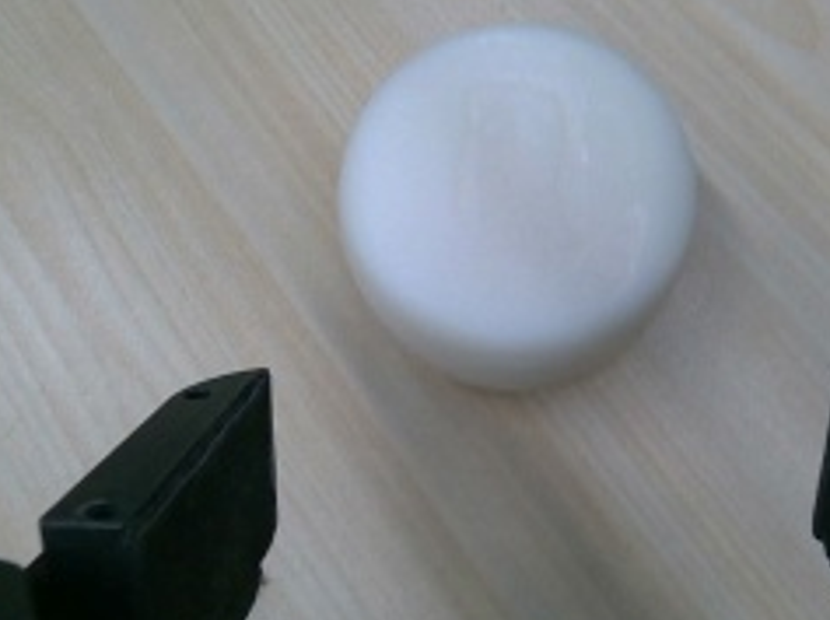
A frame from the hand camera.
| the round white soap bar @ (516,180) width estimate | 2.5 in. |
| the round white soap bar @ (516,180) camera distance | 5.1 in. |
